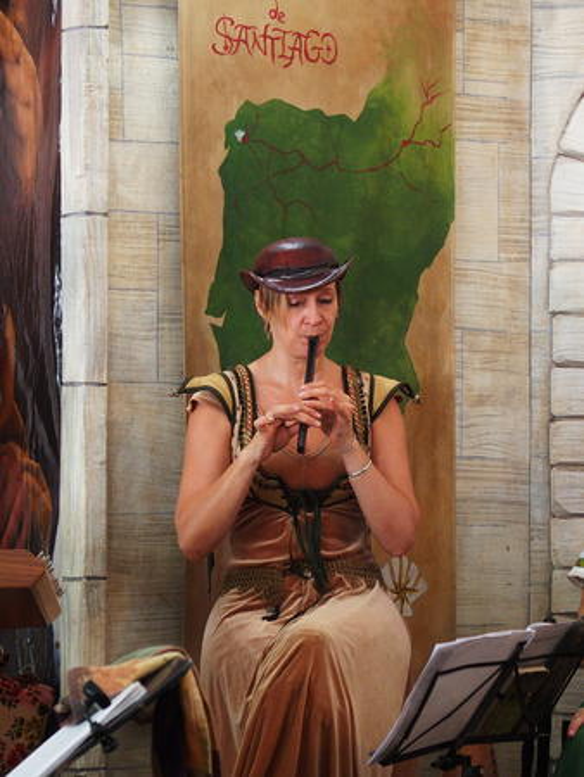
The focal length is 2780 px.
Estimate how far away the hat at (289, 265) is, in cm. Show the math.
Endpoints: (241, 273), (349, 265)
Real span ≈ 21.4 cm
Span in the image = √((349 − 241)² + (273 − 265)²) = 108 px
Depth = focal length × real span ÷ span in the image = 2780 × 21.4 ÷ 108 = 550.9 cm
